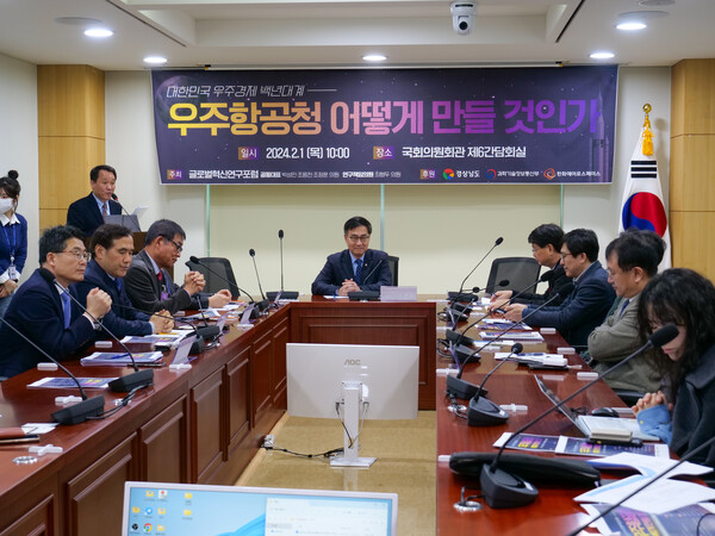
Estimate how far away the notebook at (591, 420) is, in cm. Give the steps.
Edges: (534, 376), (658, 440)
True size across the view ≈ 38.6 cm
Size in the image = √((658 − 534)² + (440 − 376)²) = 140 px
Focal length ≈ 1120 px
Distance = focal length × true size / size in the image = 1120 × 38.6 / 140 = 308.8 cm
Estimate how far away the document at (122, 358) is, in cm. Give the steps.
Edges: (81, 359), (162, 358)
True size across the view ≈ 33.3 cm
Size in the image = √((162 − 81)² + (359 − 358)²) = 81 px
Distance = focal length × true size / size in the image = 1120 × 33.3 / 81 = 460.4 cm
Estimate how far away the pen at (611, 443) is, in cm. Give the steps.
Edges: (586, 442), (642, 444)
True size across the view ≈ 14.6 cm
Size in the image = √((642 − 586)² + (444 − 442)²) = 56 px
Distance = focal length × true size / size in the image = 1120 × 14.6 / 56 = 292.0 cm
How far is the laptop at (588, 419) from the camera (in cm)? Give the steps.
Edges: (534, 376), (658, 440)
True size across the view ≈ 38.6 cm
Size in the image = √((658 − 534)² + (440 − 376)²) = 140 px
Distance = focal length × true size / size in the image = 1120 × 38.6 / 140 = 308.8 cm
